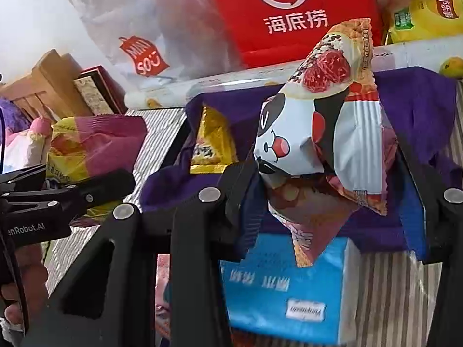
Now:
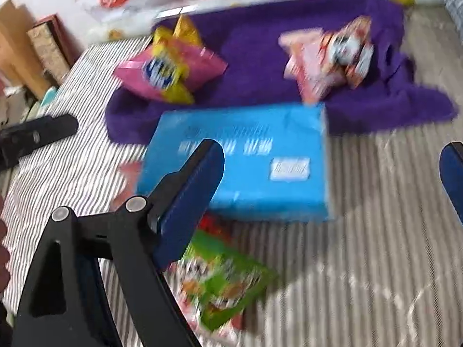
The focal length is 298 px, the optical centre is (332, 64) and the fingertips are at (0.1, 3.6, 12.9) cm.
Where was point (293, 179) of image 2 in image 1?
[308, 319]
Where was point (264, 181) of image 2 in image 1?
[281, 315]
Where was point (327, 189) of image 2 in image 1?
[343, 323]
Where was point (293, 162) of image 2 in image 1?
[309, 304]
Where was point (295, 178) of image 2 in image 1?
[310, 319]
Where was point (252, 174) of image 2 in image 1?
[270, 306]
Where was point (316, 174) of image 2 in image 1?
[330, 316]
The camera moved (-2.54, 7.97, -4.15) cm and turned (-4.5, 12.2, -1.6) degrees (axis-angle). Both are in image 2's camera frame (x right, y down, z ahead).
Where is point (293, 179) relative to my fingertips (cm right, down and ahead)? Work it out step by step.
Same point in image 1: (308, 319)
Lens distortion: too large to triangulate
Depth by eye ≈ 19.0 cm
Right of the camera ≈ -2.6 cm
Down from the camera ≈ 7.8 cm
Offset = (right, down, depth) - fingertips = (-2.6, 7.8, 19.0) - (0.1, 3.6, 12.9) = (-2.7, 4.2, 6.1) cm
Between the fingers? no
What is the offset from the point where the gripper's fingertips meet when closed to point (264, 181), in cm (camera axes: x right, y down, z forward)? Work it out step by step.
Same point in image 1: (281, 315)
Lens distortion: too large to triangulate
Depth by eye ≈ 18.9 cm
Right of the camera ≈ -4.7 cm
Down from the camera ≈ 8.0 cm
Offset = (right, down, depth) - fingertips = (-4.7, 8.0, 18.9) - (0.1, 3.6, 12.9) = (-4.8, 4.4, 6.0) cm
Between the fingers? no
